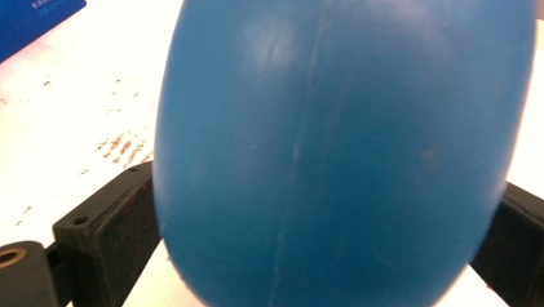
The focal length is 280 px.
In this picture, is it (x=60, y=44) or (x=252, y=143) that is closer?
(x=252, y=143)

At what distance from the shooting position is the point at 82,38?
32.5cm

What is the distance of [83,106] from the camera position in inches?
10.35

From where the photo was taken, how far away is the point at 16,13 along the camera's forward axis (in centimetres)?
30.5

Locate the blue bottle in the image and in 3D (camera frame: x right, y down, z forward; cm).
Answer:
[348,128], at (1.2, -0.4, 4.5)

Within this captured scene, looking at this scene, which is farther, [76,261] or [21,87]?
[21,87]

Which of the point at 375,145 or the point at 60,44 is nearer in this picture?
the point at 375,145

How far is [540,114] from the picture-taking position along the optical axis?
22.3cm

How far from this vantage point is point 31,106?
26.9cm

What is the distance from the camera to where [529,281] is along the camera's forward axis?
6.5cm

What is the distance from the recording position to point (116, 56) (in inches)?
11.86

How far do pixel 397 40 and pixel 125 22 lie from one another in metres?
0.380

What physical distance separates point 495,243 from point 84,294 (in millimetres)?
101

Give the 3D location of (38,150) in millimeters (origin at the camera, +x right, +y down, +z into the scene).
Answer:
(-200, -3, 238)

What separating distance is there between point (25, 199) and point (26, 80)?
5.92 inches

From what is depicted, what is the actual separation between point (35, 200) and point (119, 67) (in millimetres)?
149

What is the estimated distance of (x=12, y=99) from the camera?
0.275m

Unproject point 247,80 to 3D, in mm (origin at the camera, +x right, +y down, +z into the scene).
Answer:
(-4, -12, 46)
